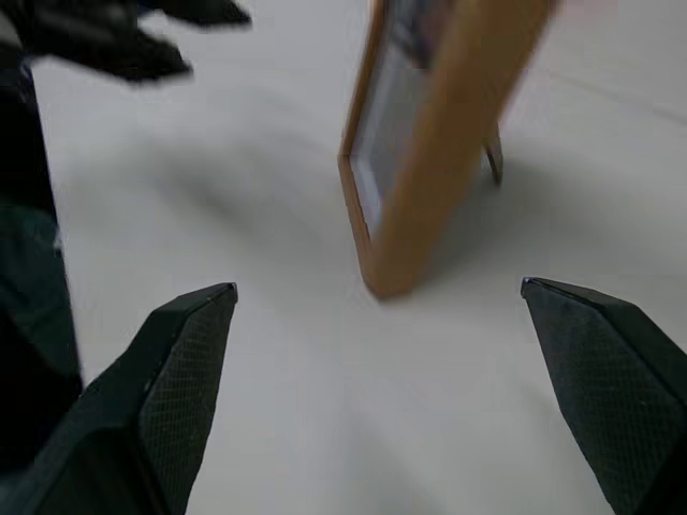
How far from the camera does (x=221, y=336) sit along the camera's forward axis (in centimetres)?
9.1

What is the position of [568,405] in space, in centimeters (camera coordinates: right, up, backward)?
(4.5, -2.9, -8.3)

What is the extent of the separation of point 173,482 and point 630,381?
0.073m

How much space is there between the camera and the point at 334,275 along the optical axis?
215 mm

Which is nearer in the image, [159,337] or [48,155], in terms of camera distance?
[159,337]

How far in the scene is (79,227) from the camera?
10.85 inches

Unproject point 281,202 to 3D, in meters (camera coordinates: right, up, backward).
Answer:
(-0.034, 0.034, -0.259)

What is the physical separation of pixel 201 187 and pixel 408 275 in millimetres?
161

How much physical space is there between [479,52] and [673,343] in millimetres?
94

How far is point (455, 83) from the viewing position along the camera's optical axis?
13.0 centimetres

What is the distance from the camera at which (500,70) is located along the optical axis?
0.127 metres

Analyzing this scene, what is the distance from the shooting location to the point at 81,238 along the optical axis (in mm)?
268

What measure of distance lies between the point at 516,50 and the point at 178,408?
12.8 cm

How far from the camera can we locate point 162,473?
6.2cm

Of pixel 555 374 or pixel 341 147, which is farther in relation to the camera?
pixel 341 147

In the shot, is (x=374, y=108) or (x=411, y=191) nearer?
(x=411, y=191)

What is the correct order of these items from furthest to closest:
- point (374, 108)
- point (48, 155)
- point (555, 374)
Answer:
point (48, 155), point (374, 108), point (555, 374)

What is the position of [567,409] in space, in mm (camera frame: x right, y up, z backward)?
(45, -30, -83)

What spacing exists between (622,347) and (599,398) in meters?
0.011

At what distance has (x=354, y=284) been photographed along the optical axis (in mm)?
209

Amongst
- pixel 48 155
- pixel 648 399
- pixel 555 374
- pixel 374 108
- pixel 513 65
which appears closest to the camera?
pixel 648 399

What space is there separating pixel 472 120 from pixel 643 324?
3.46 inches

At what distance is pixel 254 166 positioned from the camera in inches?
11.21
